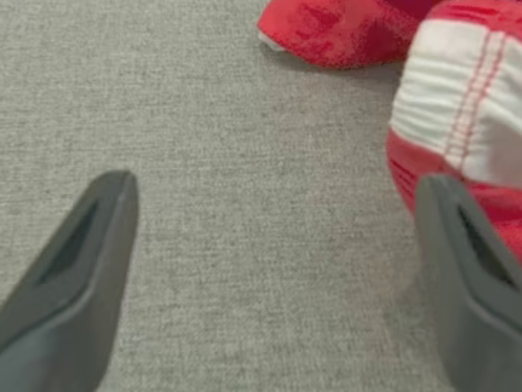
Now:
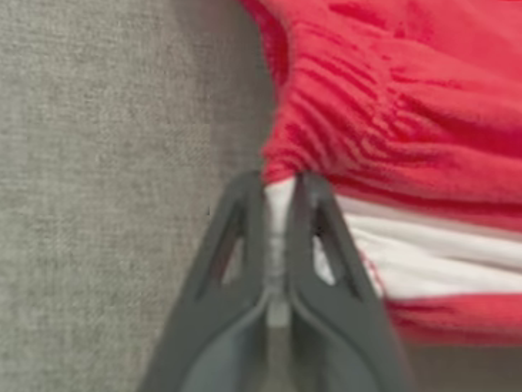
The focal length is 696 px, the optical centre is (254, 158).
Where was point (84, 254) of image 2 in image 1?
[310, 339]
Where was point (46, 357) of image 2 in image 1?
out of view
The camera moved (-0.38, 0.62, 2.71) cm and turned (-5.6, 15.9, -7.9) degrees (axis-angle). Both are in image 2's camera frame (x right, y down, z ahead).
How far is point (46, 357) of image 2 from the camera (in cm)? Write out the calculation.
Same point in image 1: out of view, so can't triangulate
Depth ≈ 12.2 cm
